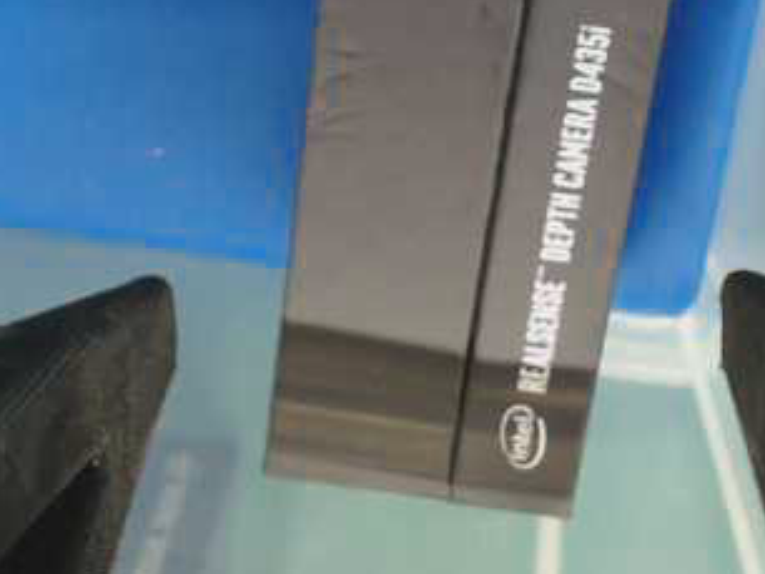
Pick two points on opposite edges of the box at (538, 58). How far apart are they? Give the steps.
Physical size ≈ 5.2 cm
Edges: (318, 31), (659, 73)
Apparent size = √((659 − 318)² + (73 − 31)²) = 344 px
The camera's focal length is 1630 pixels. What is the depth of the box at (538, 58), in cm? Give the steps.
Depth = focal length × physical size / apparent size = 1630 × 5.2 / 344 = 24.6 cm
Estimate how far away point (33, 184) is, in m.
0.356
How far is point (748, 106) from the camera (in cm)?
33.9
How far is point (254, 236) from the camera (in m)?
0.355
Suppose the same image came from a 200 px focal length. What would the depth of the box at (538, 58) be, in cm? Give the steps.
Depth = focal length × physical size / apparent size = 200 × 5.2 / 344 = 3.0 cm
